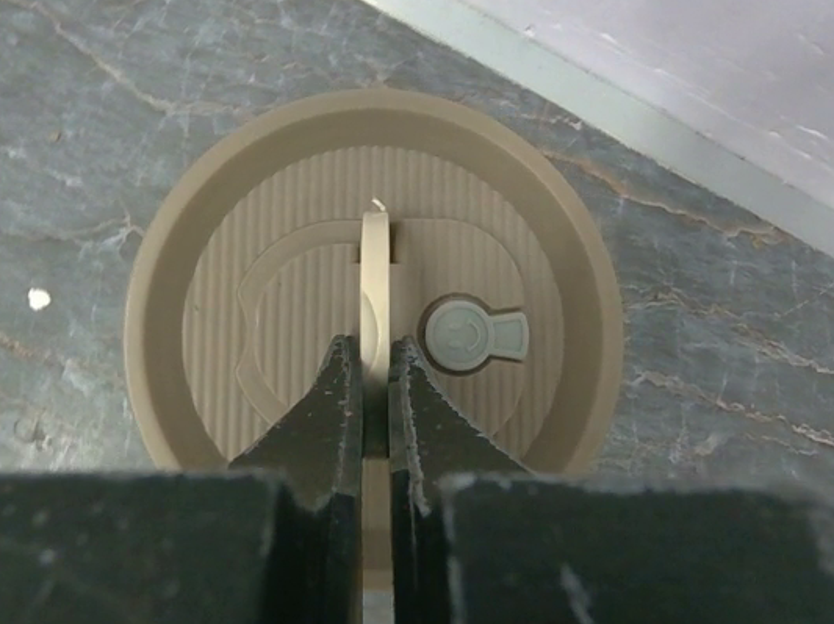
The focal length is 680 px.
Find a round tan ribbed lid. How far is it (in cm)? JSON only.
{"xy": [244, 302], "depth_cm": 15.9}
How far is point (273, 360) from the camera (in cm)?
15.7
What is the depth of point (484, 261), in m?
0.161
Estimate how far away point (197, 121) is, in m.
0.234
